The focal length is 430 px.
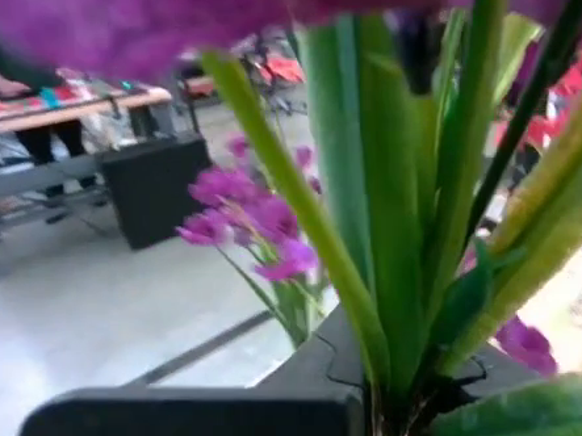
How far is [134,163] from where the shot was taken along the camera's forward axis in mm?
2502

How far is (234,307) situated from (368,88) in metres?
2.081

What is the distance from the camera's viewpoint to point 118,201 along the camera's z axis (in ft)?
8.349

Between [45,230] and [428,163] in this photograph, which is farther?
[45,230]

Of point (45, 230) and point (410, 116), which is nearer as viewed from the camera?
point (410, 116)

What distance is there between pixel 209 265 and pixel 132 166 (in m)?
0.708

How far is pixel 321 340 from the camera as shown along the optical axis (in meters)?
0.072

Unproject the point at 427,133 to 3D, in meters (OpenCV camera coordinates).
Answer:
(0.022, -0.013, 0.066)

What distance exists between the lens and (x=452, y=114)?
6.4 centimetres

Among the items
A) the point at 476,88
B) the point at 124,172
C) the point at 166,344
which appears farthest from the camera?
the point at 124,172

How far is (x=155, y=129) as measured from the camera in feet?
9.607

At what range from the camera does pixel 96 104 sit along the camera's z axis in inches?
101.42

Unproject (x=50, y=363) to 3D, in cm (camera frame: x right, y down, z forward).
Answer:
(-102.2, 62.4, 193.9)

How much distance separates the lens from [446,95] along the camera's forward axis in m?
0.064

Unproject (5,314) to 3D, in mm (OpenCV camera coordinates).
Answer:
(-1431, 491, 2320)

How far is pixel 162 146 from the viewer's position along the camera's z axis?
2593mm

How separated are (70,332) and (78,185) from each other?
1256 millimetres

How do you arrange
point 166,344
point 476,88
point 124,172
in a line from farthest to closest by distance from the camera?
point 124,172, point 166,344, point 476,88

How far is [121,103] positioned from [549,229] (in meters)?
2.830

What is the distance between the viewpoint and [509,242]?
0.065 m

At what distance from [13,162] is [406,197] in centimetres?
326.9

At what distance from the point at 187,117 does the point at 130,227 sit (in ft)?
3.237

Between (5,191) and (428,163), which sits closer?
(428,163)
